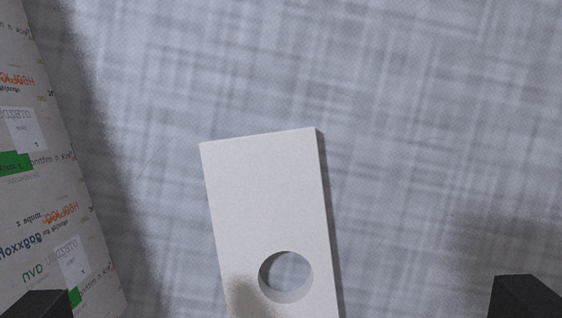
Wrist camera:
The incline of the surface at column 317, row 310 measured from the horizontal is 0°.
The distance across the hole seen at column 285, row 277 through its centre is 1.2 inches.
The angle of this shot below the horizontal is 83°.
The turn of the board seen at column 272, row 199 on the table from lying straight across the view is 82°.
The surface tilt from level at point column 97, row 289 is 90°.
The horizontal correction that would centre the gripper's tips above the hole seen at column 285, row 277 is 1.4 inches.
